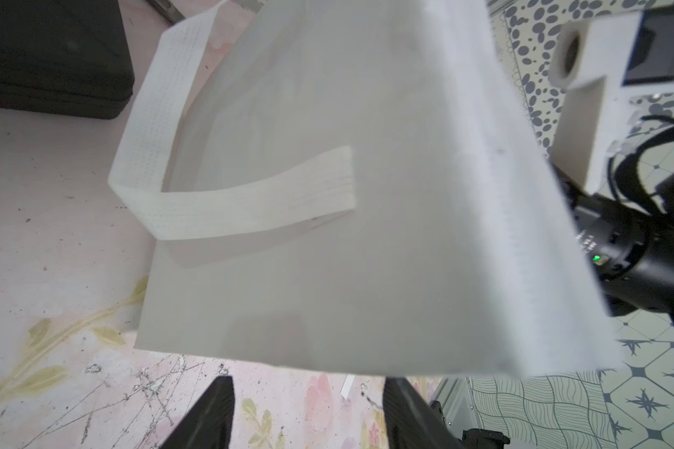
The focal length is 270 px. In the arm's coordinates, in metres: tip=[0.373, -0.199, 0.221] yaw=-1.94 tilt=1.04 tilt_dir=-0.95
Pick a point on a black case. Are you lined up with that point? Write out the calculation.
Black case: at (19, 54)
Going straight down, the gripper lands at: (147, 359)
Offset right in the image ≈ -0.119 m
Offset up in the image ≈ 0.171 m
Image right, in the arm's axes = (cos(yaw), sin(yaw)) = (cos(-1.94), sin(-1.94)) = (-0.361, -0.933)
Image up, in the arm's axes = (-sin(yaw), cos(yaw)) = (0.933, -0.361)
Move = offset right · image right + offset up · image up = -0.119 · (-0.361, -0.933) + 0.171 · (0.933, -0.361) = (0.203, 0.049) m
Goal = tip + move = (0.373, -0.199) + (0.203, 0.049) = (0.576, -0.150) m
Length of the move = √(0.203² + 0.049²) = 0.209 m
Lined up (within 0.02 m)? 0.209 ≥ 0.02, so no
